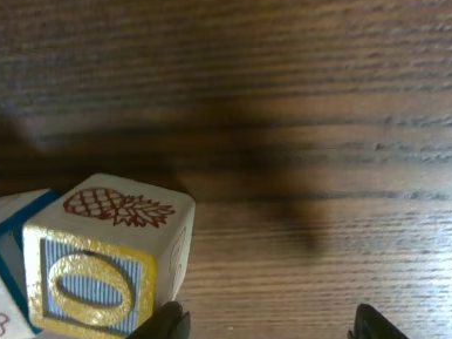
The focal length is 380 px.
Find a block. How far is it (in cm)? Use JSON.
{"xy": [108, 237], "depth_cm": 8.4}
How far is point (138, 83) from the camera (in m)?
0.099
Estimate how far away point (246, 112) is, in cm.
9.9
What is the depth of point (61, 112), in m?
0.104
